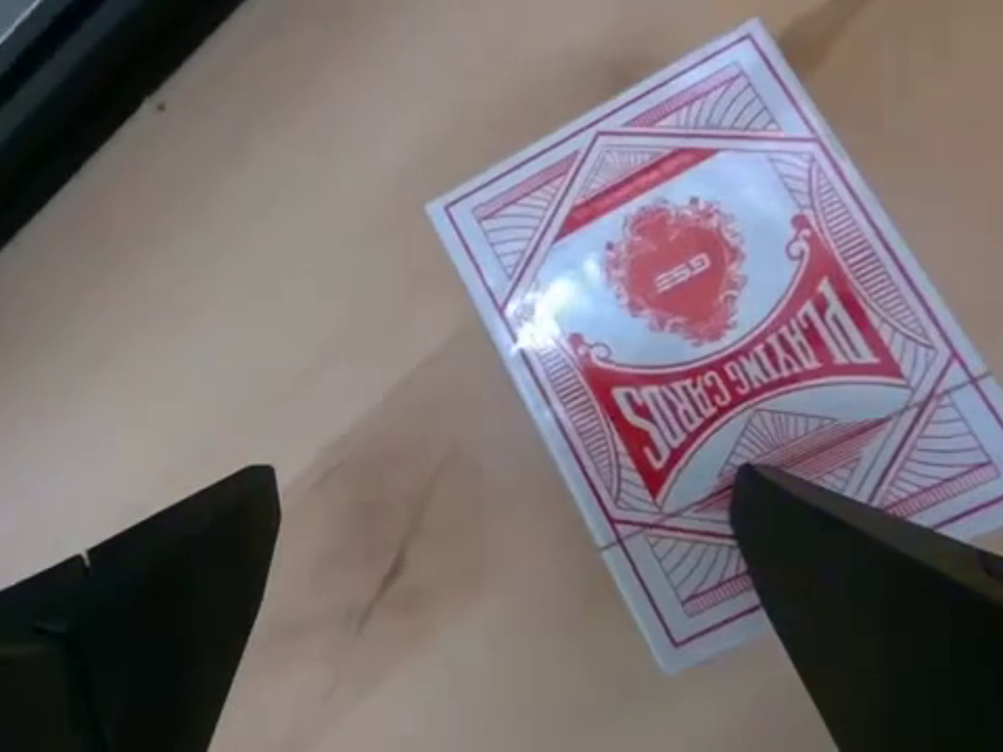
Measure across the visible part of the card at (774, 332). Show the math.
Actual span ~ 6.9 cm
Edges: (552, 456), (912, 256)
Span in pixels = sqrt((912 - 552)**2 + (456 - 256)**2) = 412 px
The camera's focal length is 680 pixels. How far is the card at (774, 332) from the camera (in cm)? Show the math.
Distance = focal length * actual span / span in pixels = 680 * 6.9 / 412 = 11.4 cm
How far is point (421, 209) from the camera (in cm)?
12.9
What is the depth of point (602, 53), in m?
0.123
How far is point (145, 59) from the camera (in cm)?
14.2
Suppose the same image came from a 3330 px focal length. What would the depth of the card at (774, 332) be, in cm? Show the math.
Distance = focal length * actual span / span in pixels = 3330 * 6.9 / 412 = 55.8 cm
